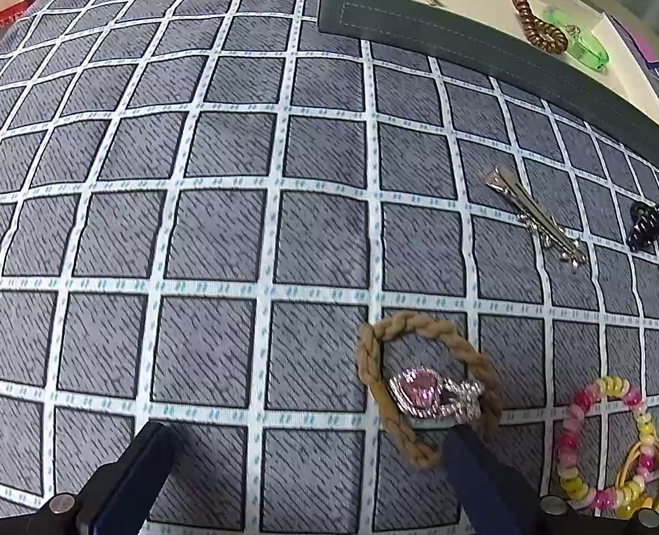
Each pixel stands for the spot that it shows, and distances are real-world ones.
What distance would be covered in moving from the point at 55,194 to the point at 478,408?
19.3 centimetres

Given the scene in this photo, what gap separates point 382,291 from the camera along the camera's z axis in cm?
13.5

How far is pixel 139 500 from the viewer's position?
73 millimetres

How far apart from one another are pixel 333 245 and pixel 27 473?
0.488 feet

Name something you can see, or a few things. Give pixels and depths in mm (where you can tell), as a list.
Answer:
- grey tray (484, 52): 179 mm
- brown spiral tie (539, 28)
- checked tablecloth (211, 225): 134 mm
- braided tan ring (368, 354)
- green bangle (582, 43)
- silver hair clip (536, 216): 155 mm

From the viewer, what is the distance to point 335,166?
0.493 ft

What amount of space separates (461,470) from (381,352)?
0.162ft

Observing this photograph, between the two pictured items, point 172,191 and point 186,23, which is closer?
point 172,191

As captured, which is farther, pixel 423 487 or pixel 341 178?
pixel 341 178

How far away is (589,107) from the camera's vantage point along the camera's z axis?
19.0cm

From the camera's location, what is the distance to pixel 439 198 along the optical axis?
15.3 centimetres

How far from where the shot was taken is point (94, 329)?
11.4cm

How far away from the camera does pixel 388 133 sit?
0.16 metres

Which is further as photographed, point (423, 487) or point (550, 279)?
point (550, 279)

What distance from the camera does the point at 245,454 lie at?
10.9cm

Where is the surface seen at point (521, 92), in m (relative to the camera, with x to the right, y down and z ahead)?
(0.120, -0.114, 0.196)

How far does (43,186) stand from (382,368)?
16.4 cm

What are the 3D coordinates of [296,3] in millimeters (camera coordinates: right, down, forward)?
(-17, -169, 195)
